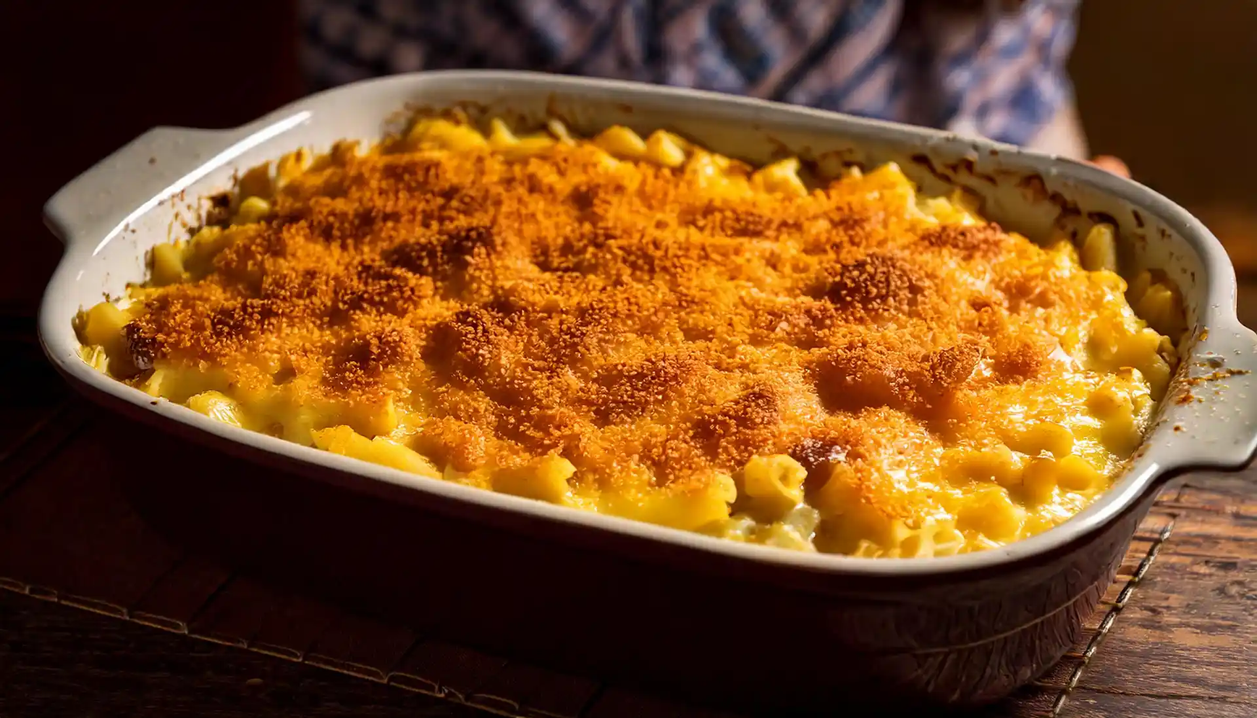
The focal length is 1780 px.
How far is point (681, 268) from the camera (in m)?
0.524
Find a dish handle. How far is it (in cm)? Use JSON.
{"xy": [132, 182], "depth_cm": 54.5}
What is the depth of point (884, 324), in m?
0.503
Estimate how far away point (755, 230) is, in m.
0.542
